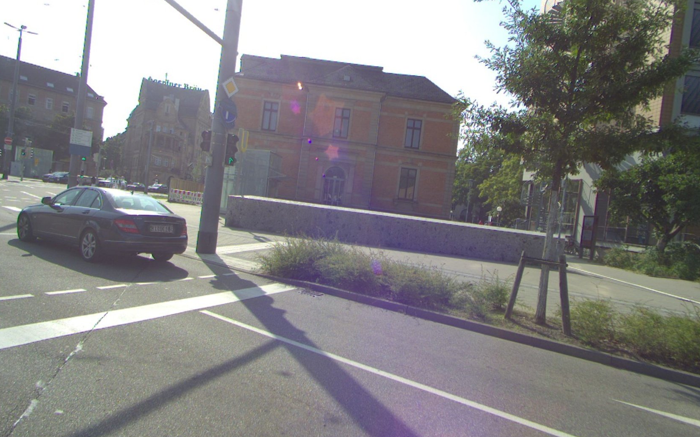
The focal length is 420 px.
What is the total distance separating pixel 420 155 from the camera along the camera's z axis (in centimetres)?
3554

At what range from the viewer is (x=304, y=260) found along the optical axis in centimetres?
909

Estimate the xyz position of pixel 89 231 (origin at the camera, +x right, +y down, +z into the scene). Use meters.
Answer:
(-5.04, 0.24, 7.93)

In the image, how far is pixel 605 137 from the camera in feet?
19.7

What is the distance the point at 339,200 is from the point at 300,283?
1051 inches

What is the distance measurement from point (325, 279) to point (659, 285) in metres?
14.5

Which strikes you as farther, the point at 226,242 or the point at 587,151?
the point at 226,242

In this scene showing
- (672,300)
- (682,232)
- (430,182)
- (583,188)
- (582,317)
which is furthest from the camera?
(430,182)

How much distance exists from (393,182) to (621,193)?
16614mm

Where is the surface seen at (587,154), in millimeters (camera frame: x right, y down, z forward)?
(3755, -973, 6742)

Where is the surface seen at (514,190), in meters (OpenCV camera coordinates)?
(24.38, -4.05, 63.01)

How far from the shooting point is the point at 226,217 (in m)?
18.6

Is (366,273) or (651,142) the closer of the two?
(651,142)

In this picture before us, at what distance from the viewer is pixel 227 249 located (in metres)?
12.0

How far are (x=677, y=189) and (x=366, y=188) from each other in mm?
20220

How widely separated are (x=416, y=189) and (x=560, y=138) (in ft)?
96.3

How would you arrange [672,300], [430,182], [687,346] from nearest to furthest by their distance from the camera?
1. [687,346]
2. [672,300]
3. [430,182]

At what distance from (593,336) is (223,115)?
935 cm

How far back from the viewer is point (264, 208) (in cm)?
1846

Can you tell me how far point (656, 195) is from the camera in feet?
72.6

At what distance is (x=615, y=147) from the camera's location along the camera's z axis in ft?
19.7

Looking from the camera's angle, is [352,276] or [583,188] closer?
[352,276]

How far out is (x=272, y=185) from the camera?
27473mm
